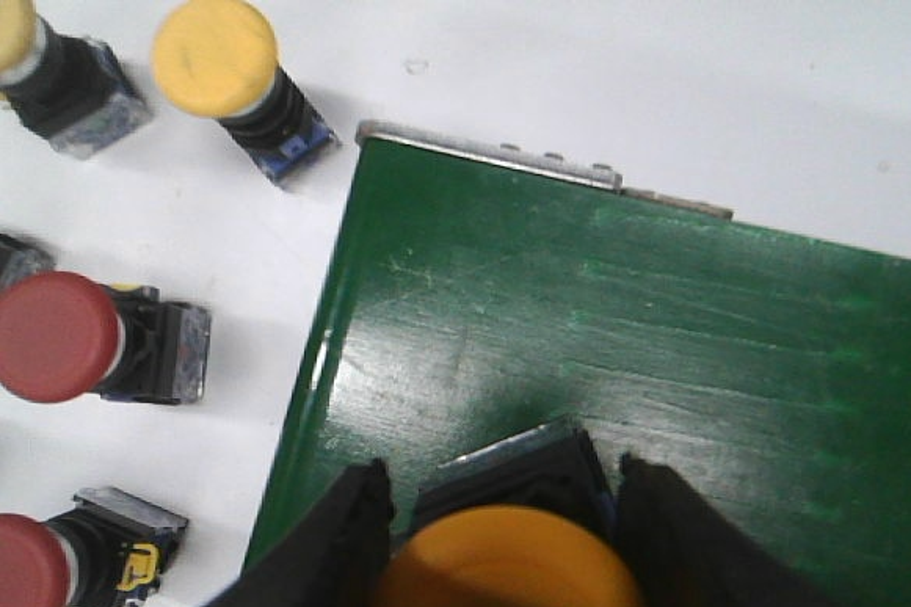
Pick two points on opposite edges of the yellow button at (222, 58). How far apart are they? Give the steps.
True size ≈ 3.6 cm
Opposite edges: (152, 58), (276, 58)
Apparent size = 276 − 152 = 124 px
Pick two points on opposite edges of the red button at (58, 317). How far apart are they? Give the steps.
True size ≈ 3.7 cm
Opposite edges: (58, 272), (58, 400)
Apparent size = 400 − 272 = 128 px
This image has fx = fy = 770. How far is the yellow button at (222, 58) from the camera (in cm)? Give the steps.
Distance from the camera = focal length × true size ÷ apparent size = 770 × 3.6 ÷ 124 = 22.4 cm
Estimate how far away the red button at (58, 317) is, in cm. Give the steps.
Distance from the camera = focal length × true size ÷ apparent size = 770 × 3.7 ÷ 128 = 22.3 cm
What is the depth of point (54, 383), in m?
0.216
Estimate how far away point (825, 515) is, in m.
0.208
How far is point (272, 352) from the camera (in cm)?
29.2
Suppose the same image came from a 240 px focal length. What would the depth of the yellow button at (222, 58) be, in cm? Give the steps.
Distance from the camera = focal length × true size ÷ apparent size = 240 × 3.6 ÷ 124 = 7.0 cm
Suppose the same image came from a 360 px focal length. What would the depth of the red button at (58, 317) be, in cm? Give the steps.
Distance from the camera = focal length × true size ÷ apparent size = 360 × 3.7 ÷ 128 = 10.4 cm
